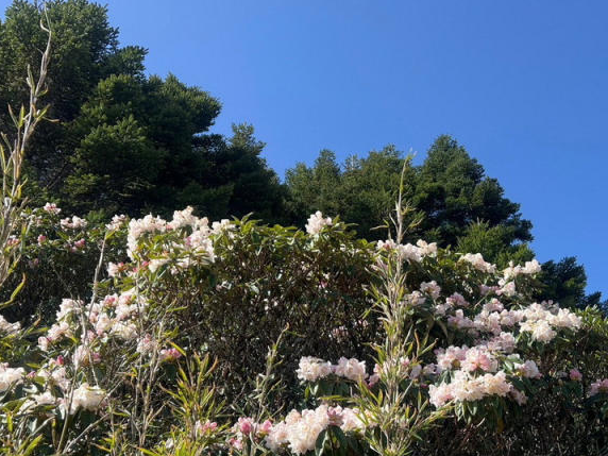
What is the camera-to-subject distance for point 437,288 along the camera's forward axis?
333 centimetres

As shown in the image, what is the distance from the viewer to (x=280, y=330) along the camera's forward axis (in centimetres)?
316

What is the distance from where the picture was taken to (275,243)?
10.2 feet

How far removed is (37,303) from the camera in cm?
579

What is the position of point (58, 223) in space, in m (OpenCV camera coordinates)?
(-2.48, -0.03, 5.95)

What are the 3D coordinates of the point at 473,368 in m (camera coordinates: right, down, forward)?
(0.73, 0.60, 2.33)

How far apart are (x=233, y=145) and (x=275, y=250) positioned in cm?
1323

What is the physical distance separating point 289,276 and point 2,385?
1452mm

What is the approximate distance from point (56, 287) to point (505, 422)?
4639 mm

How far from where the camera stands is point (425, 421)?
1.29m

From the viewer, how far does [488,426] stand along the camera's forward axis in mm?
2561

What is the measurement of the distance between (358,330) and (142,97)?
11.0m

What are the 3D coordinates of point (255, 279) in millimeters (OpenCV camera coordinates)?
(-263, 287, 3139)

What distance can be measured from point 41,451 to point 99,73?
1241cm

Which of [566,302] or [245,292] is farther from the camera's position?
[566,302]

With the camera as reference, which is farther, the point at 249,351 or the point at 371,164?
the point at 371,164

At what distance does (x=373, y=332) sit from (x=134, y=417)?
2289mm

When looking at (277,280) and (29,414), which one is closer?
(29,414)

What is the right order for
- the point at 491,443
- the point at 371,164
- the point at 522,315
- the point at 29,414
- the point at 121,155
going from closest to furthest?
the point at 29,414 < the point at 491,443 < the point at 522,315 < the point at 121,155 < the point at 371,164

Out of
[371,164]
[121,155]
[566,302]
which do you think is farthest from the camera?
[371,164]

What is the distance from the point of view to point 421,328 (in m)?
3.15

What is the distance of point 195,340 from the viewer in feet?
10.4

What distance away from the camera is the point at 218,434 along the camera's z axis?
190cm
